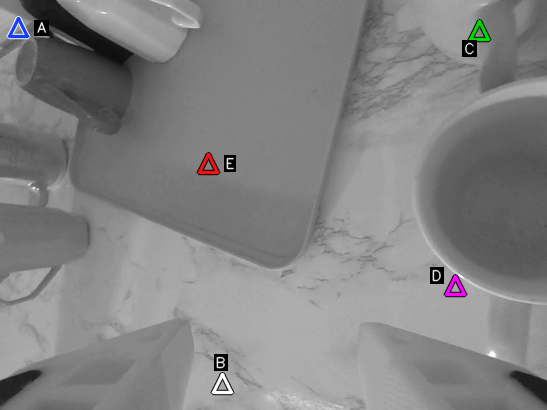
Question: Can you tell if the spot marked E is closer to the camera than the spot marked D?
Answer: no

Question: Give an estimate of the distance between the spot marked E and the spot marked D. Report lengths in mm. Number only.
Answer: 244

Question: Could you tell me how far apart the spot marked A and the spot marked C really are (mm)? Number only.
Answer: 784

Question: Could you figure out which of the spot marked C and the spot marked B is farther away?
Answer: spot marked B

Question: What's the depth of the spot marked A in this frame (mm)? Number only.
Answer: 623

